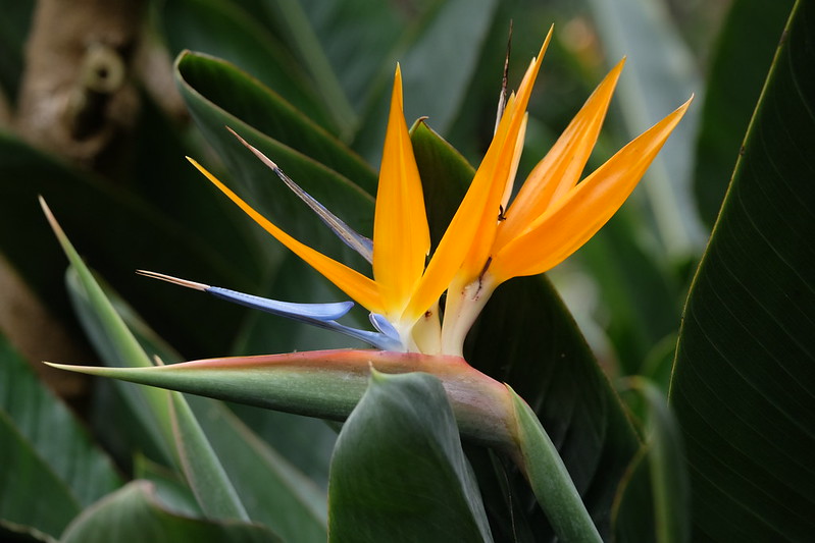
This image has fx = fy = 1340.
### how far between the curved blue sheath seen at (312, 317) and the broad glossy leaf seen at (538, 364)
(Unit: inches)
5.2 in

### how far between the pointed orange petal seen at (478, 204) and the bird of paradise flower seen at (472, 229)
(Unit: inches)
0.4 in

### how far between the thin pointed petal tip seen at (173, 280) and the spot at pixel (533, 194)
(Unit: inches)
5.6 in

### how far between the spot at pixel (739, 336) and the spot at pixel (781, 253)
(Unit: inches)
1.5 in

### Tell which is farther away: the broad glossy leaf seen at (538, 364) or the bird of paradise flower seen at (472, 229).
the broad glossy leaf

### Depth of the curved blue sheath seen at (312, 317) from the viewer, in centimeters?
50.3 cm

